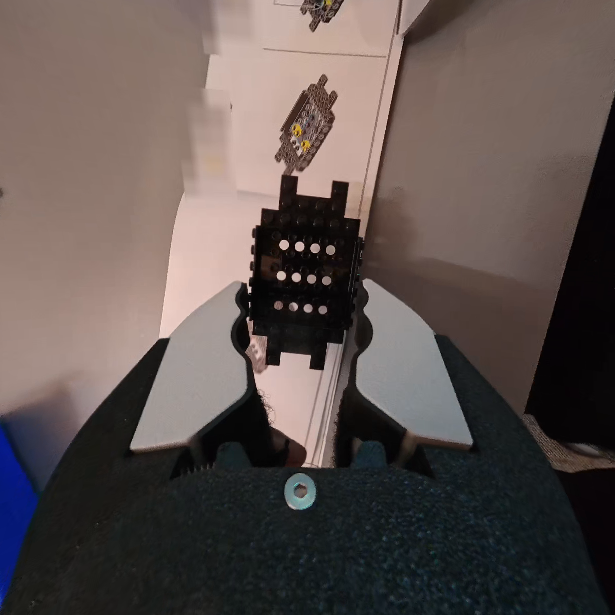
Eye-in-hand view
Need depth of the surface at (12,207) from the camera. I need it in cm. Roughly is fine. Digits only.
21
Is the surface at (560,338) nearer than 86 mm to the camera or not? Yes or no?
no
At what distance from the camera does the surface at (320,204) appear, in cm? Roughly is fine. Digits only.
13
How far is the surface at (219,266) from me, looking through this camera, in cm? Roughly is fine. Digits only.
19
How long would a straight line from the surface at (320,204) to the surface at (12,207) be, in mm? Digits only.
253
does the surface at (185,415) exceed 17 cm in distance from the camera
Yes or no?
no
